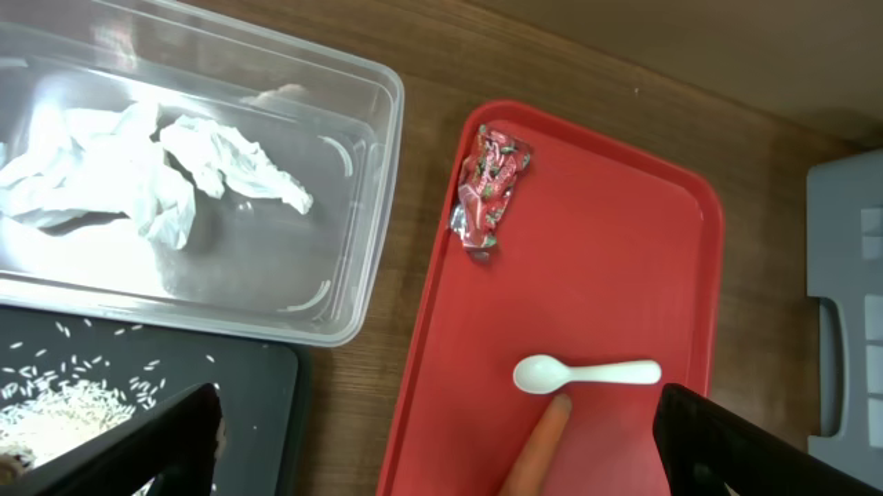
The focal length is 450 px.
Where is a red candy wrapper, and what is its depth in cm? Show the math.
Pixel: (494, 164)
Edge pixels: (460, 180), (508, 200)
Apparent size = sqrt((508 - 460)^2 + (200 - 180)^2) = 52 px
True size ≈ 4.8 cm
Depth = focal length * true size / apparent size = 450 * 4.8 / 52 = 41.5 cm
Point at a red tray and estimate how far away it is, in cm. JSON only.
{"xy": [593, 291], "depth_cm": 42.9}
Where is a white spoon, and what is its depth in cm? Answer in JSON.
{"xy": [544, 374], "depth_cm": 38.6}
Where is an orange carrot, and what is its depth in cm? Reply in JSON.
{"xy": [538, 463], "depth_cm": 36.2}
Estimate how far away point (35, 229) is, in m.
0.308
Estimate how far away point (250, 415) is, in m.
0.329
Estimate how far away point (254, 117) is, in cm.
35.9
